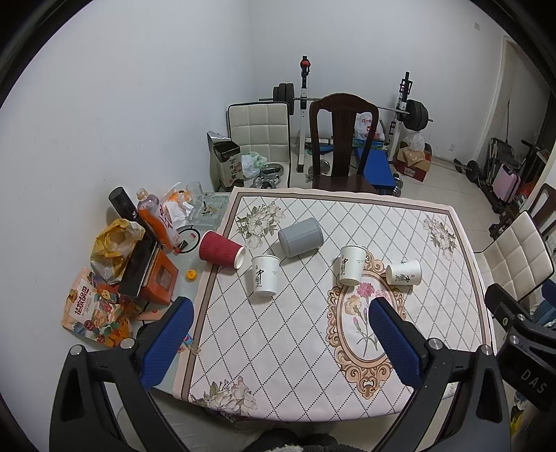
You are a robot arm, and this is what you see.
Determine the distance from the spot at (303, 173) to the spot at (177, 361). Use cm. 183.9 cm.
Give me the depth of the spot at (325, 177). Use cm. 134.7 cm.
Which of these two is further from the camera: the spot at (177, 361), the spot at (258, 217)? The spot at (258, 217).
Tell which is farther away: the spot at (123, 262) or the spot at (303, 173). The spot at (303, 173).
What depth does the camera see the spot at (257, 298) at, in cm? 51.2 cm.
